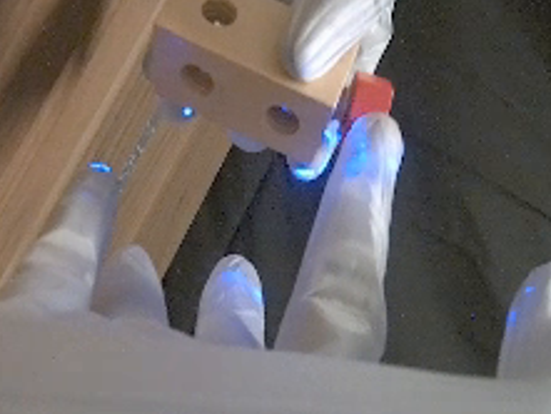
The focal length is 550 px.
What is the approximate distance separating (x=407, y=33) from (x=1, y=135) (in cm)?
59.0

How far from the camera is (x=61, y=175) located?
322 millimetres

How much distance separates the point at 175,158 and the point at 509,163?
0.43m

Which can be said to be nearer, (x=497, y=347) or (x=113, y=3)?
(x=113, y=3)

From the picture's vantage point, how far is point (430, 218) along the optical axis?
0.68 meters

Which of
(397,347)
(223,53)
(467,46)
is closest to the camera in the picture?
(223,53)

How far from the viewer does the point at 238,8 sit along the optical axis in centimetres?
16.4

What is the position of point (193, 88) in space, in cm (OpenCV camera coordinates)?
(-2.4, -3.1, 16.2)

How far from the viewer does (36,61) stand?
260 millimetres

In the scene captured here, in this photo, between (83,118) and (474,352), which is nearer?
(83,118)

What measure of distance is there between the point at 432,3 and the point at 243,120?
2.139ft

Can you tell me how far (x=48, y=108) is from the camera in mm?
284

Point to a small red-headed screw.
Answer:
(367, 96)

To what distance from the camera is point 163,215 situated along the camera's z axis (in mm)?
543

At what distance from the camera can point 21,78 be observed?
0.832 feet

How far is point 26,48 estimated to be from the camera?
24.9 cm

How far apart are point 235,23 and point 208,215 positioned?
1.645 ft

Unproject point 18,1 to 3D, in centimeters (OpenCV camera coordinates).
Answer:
(-10.5, -7.6, 23.3)
